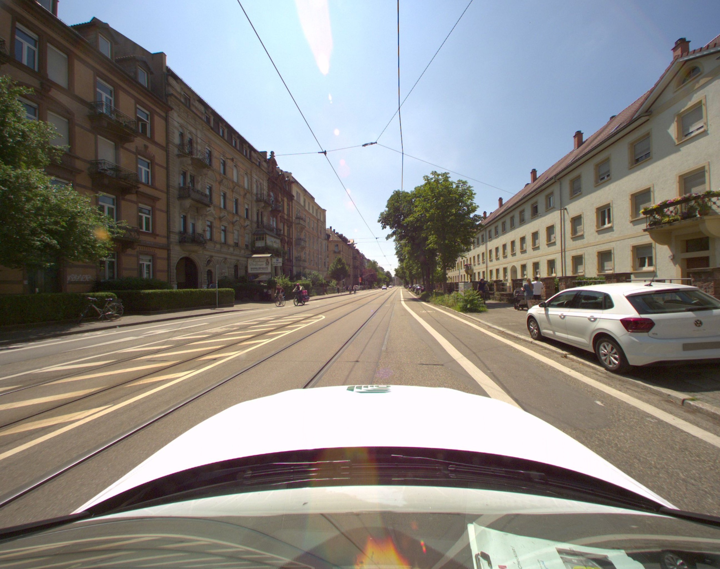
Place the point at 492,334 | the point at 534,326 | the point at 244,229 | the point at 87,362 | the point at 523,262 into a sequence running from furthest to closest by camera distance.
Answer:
the point at 244,229 → the point at 523,262 → the point at 492,334 → the point at 534,326 → the point at 87,362

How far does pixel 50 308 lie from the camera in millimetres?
10498

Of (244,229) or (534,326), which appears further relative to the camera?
(244,229)

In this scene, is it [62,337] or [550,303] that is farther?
[62,337]

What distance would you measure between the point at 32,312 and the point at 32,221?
12.6 feet

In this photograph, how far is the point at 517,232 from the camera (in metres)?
31.0

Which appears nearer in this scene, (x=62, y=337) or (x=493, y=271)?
(x=62, y=337)

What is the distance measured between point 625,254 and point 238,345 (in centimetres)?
2140

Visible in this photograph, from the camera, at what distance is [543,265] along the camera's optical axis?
83.9ft

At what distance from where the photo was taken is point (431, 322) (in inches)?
397

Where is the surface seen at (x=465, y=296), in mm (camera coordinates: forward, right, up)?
(14497, 5399, -747)

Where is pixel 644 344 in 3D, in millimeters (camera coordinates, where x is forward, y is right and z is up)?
(4205, 4363, -957)

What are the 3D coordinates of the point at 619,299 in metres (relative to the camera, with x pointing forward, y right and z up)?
(4.66, 4.40, -0.28)

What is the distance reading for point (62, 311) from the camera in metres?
10.8

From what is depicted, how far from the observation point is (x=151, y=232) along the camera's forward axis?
20.5 m

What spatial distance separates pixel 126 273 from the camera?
60.4 ft

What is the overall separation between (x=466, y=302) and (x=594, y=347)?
30.1ft

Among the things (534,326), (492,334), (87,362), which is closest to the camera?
(87,362)

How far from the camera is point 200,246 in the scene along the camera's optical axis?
23466 mm

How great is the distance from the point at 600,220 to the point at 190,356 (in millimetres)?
24200

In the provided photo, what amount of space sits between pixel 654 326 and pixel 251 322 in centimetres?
1173

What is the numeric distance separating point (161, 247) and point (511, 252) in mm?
35789

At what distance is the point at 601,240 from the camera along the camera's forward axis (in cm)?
1812
